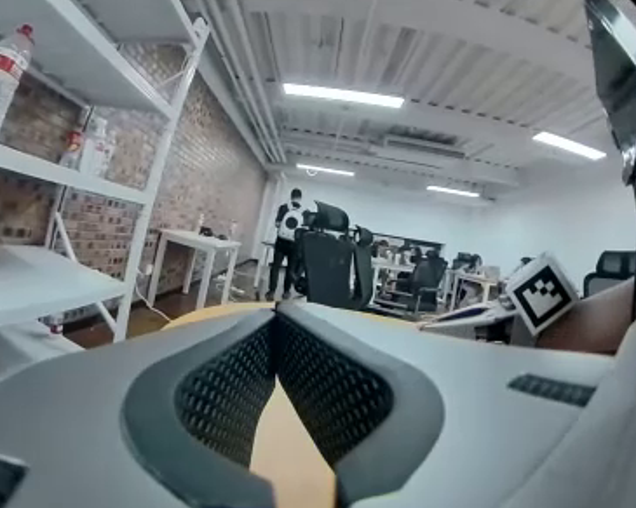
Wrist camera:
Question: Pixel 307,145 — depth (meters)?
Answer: 4.254m

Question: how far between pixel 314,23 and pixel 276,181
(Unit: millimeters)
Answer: 3058mm

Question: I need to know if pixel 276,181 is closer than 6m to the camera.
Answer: yes

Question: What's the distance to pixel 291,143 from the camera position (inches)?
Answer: 166.9in

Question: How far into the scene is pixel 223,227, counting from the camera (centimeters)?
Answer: 367.8cm

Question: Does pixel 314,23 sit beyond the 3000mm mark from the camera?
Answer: no

